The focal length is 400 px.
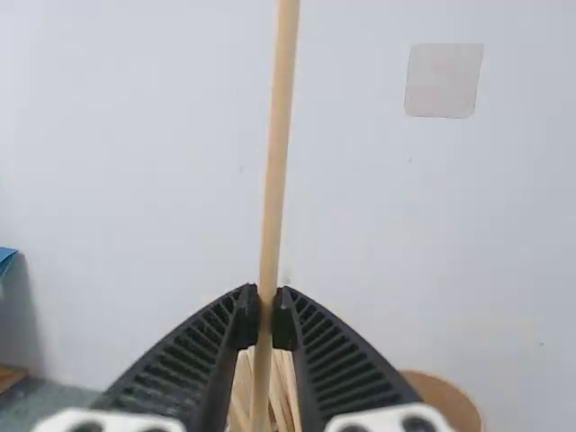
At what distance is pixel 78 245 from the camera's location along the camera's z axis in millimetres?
483

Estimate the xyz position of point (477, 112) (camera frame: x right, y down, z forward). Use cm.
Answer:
(14.7, -8.5, 33.2)

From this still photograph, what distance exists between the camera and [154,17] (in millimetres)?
382

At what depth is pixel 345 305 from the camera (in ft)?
1.329

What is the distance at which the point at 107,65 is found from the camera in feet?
1.356

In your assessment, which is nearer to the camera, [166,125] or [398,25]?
[398,25]

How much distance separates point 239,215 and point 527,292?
0.274m

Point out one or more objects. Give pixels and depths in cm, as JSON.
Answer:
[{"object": "white wall", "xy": [136, 135], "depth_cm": 42.1}, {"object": "pale square wall plate", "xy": [443, 81], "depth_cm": 33.3}]

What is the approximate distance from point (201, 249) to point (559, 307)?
0.342 m

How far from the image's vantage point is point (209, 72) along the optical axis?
1.253 feet

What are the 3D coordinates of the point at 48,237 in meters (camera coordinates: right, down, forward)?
(-0.303, 0.025, 0.495)

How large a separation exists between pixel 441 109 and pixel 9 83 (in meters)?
0.465

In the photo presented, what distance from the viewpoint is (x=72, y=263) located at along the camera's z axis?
1.617 ft

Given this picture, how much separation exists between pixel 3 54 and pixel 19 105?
0.189 ft

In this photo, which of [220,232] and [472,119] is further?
[220,232]

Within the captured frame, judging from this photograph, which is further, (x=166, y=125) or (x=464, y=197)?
(x=166, y=125)

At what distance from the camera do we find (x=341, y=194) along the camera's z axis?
378mm

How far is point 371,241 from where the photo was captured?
0.382 meters
